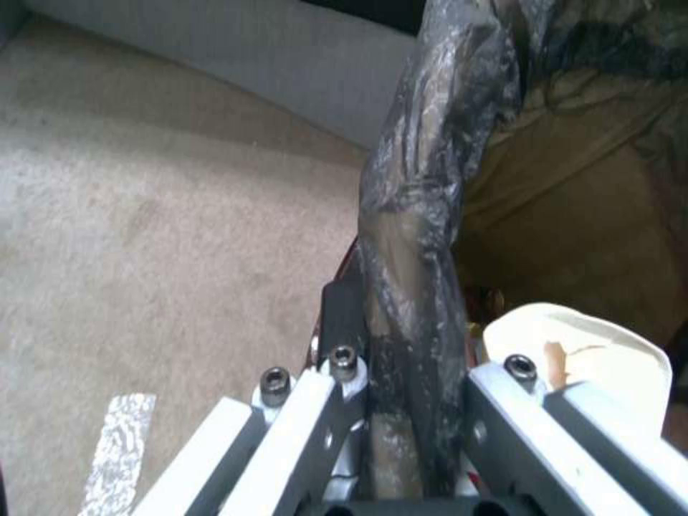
<question>Is the camera closer to the spot at pixel x=81, y=65 than to the spot at pixel x=120, y=306? Reply YES or NO.</question>
<answer>NO</answer>
<question>Estimate the camera's range to the spot at pixel x=68, y=282.</question>
<answer>42.6cm</answer>
<question>how far apart the spot at pixel x=136, y=92 and the spot at pixel x=575, y=423</question>
<answer>67.7cm</answer>
<question>is the spot at pixel x=136, y=92 more distant from the lens than the spot at pixel x=34, y=371
Reply YES or NO.</question>
<answer>YES</answer>
<question>For this image, determine the depth of the spot at pixel x=193, y=388.</question>
<answer>40.9cm</answer>
<question>Find the real distance, not the image one, between the spot at pixel x=193, y=388 and the spot at pixel x=120, y=306.</question>
<answer>12.5cm</answer>
<question>What's the as-the-crow-flies distance from the spot at pixel x=81, y=65 to the spot at pixel x=34, y=371?</question>
<answer>39.9cm</answer>
<question>Please tell me the depth of the spot at pixel x=575, y=423 as seen from the camera.</question>
<answer>7.9cm</answer>
